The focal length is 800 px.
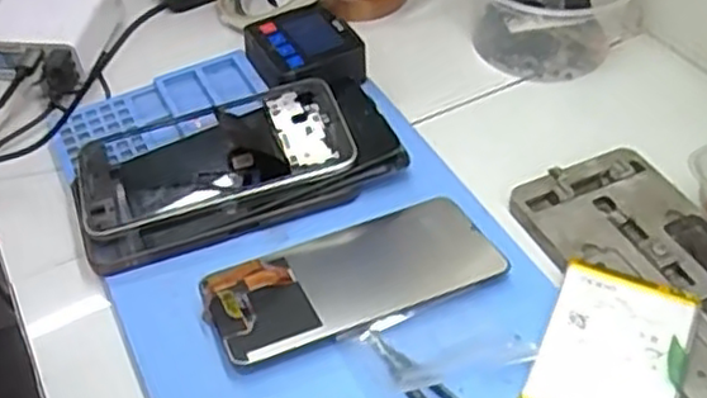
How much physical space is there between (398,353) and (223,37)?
31.3 cm

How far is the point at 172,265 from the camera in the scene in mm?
454

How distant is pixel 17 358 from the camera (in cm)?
131.3

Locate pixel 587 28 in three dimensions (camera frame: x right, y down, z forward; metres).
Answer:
(0.165, -0.123, 0.591)

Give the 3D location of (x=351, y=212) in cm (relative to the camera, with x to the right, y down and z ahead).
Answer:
(-0.3, 0.7, 48.2)

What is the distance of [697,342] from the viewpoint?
42.4 centimetres

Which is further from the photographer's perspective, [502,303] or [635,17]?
[635,17]

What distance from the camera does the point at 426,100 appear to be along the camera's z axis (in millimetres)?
571

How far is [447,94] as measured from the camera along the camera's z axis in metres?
0.57

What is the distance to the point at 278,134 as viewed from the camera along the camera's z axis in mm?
492

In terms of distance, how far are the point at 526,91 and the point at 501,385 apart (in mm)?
242

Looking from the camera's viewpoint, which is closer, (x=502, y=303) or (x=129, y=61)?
(x=502, y=303)

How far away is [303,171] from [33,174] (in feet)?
0.61

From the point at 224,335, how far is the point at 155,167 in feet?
0.44

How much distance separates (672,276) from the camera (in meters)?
0.45

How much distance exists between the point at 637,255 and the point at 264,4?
0.36 meters

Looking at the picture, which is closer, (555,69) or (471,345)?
(471,345)

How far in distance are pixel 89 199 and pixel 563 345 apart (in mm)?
272

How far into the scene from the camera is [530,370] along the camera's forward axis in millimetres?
409

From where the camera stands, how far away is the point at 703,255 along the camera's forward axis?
463 millimetres

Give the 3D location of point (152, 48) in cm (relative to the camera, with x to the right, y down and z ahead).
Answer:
(-16.0, -11.9, 61.5)
